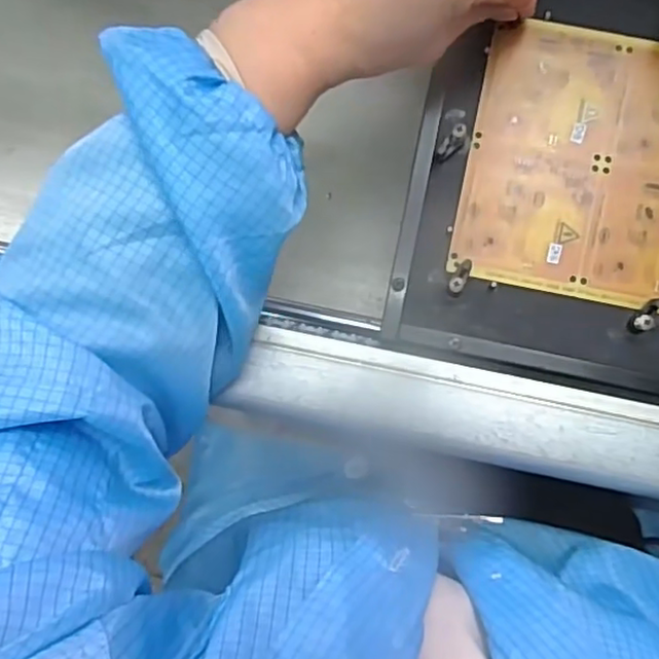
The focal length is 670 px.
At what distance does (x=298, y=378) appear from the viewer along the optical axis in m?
0.361

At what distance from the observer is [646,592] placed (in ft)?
1.059

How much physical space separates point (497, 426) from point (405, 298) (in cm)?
8.3

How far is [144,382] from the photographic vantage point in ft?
1.050

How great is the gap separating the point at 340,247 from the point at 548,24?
0.201 metres

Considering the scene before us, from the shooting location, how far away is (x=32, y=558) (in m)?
0.246

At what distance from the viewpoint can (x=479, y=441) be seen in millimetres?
349

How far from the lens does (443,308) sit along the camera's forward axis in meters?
0.359

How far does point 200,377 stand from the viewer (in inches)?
13.22

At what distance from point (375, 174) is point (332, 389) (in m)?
0.192

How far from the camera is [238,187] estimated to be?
0.291 m

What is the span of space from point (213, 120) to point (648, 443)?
26.5 cm

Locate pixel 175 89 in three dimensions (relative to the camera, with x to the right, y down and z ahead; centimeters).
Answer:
(-6.0, -9.5, 27.9)

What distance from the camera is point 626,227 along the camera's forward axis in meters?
0.353

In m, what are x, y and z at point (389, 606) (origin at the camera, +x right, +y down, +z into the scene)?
(0.024, 0.105, 0.250)

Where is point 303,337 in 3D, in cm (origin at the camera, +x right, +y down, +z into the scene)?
(-1.2, 0.5, 37.2)
